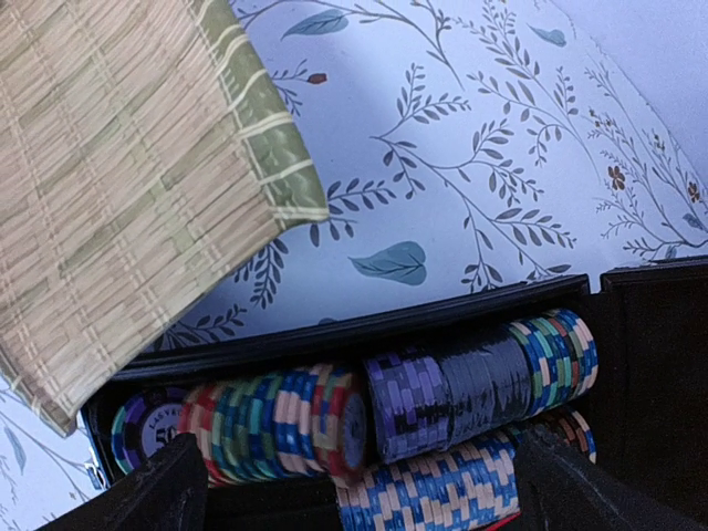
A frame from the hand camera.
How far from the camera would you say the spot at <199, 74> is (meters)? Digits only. 0.114
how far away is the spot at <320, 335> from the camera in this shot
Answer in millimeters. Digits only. 119
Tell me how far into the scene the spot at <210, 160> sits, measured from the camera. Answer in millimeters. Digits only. 111
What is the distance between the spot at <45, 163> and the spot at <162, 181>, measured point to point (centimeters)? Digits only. 7.1
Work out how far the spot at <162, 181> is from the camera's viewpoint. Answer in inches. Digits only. 4.5
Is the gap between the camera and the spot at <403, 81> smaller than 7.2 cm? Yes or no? no
